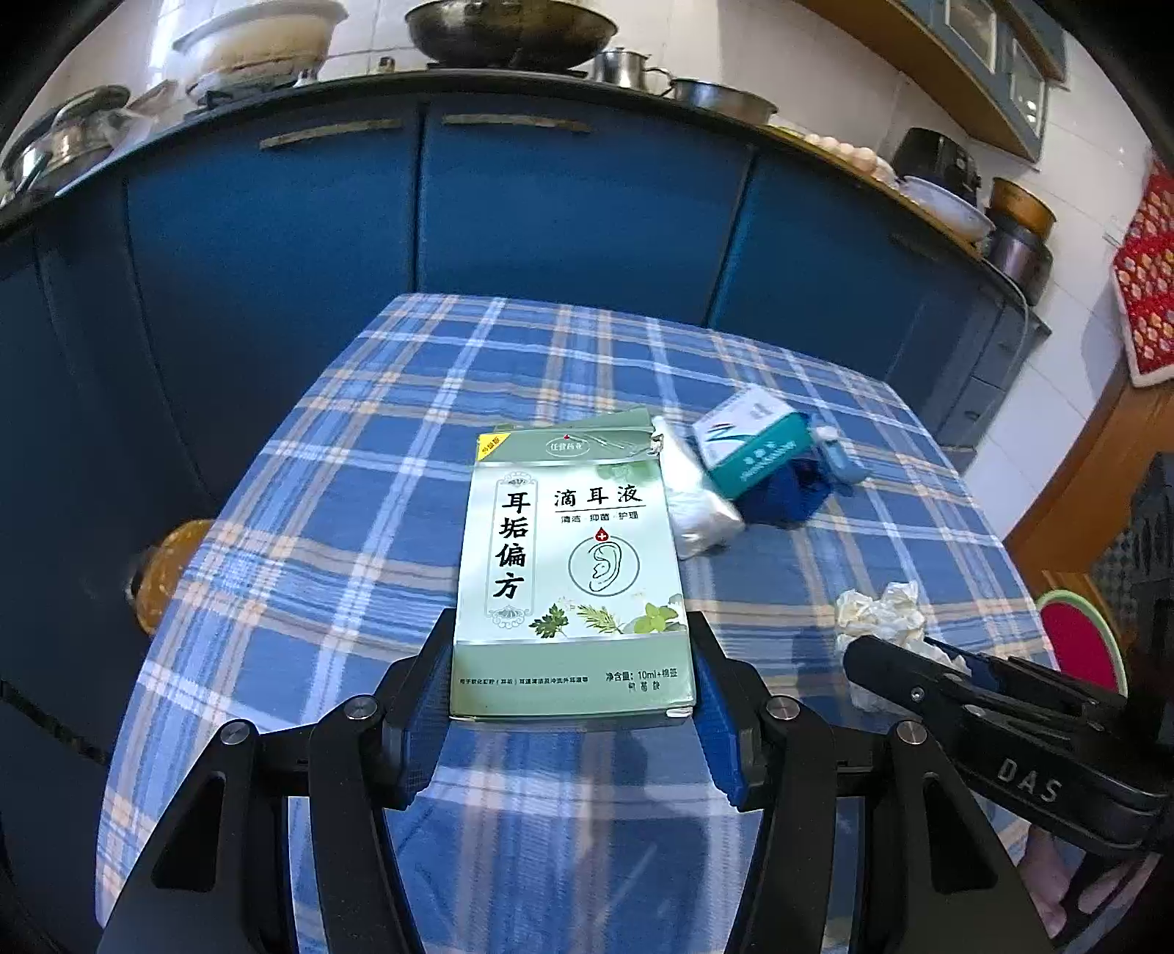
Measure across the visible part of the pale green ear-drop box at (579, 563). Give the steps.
True span ≈ 5.6 cm
Opposite edges: (459, 563), (679, 563)
Span in pixels = 679 - 459 = 220 px
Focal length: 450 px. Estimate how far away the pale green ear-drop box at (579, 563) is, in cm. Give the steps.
Depth = focal length × true span / span in pixels = 450 × 5.6 / 220 = 11.5 cm
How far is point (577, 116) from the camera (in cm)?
34.7
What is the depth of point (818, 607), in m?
0.20
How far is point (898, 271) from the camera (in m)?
0.55
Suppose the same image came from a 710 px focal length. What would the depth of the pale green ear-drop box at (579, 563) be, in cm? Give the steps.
Depth = focal length × true span / span in pixels = 710 × 5.6 / 220 = 18.1 cm
